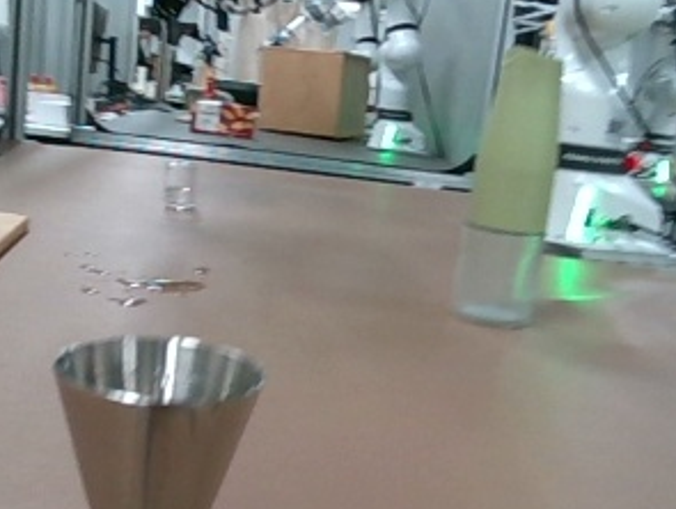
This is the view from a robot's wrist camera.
Q1. Depth reading at point 583,487?
(A) 110.7 cm
(B) 172.8 cm
(C) 45.5 cm
(D) 71.0 cm
A1. (C)

Q2. Depth reading at point 619,60?
(A) 303.3 cm
(B) 195.0 cm
(C) 125.3 cm
(D) 80.6 cm
A2. (C)

Q3. Any idea how far point 619,475 is from point 484,507?
(A) 10.2 cm
(B) 49.0 cm
(C) 4.7 cm
(D) 22.4 cm
A3. (A)

Q4. Is distance camera to point 541,324 smaller than 61 cm?
(A) No
(B) Yes
A4. (A)

